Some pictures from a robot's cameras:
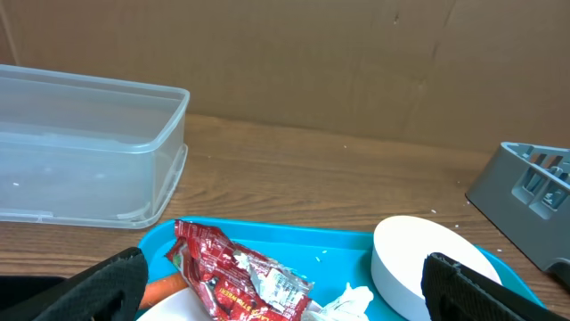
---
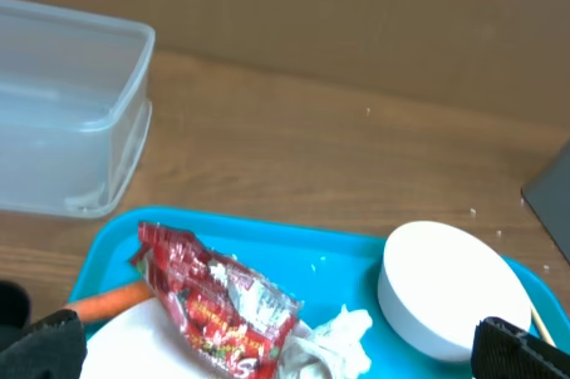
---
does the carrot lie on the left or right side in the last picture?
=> left
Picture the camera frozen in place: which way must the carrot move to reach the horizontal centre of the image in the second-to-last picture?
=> right
